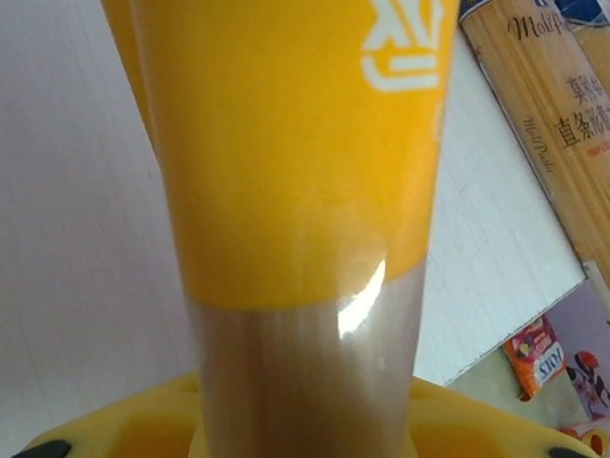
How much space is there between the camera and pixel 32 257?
119 mm

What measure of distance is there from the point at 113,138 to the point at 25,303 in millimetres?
49

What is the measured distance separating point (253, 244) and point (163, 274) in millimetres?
93

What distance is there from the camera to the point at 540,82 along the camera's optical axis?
252 mm

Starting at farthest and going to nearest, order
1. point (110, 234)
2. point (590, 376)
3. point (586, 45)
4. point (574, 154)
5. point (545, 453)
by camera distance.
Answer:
point (590, 376) > point (586, 45) > point (574, 154) > point (110, 234) > point (545, 453)

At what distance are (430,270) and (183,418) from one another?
0.140m

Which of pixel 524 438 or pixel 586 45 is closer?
pixel 524 438

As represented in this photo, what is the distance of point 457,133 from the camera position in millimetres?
236

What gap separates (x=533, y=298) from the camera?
0.745 feet

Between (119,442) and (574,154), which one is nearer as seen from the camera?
(119,442)

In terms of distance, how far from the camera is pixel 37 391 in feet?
0.367

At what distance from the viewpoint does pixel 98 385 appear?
11.9 cm

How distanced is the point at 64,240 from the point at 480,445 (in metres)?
0.101

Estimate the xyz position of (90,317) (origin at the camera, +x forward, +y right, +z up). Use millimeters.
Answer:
(122, -50, -20)

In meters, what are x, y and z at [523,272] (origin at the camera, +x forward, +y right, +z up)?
(0.229, 0.095, -0.019)

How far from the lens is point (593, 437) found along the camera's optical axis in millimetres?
694

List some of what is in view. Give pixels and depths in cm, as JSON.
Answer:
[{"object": "bag", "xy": [289, 78], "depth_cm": 4.3}]

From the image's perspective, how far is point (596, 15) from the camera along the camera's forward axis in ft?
1.009
